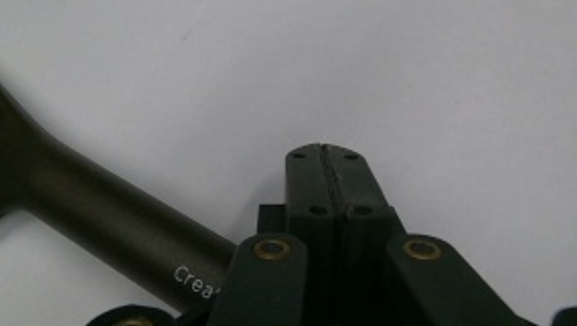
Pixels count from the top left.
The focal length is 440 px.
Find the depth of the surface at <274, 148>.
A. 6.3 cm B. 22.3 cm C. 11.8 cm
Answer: C
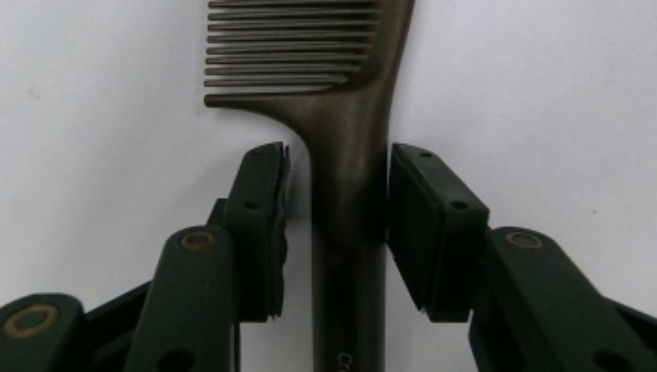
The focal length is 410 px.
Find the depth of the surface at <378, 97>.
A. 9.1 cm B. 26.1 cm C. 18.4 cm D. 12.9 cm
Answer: A
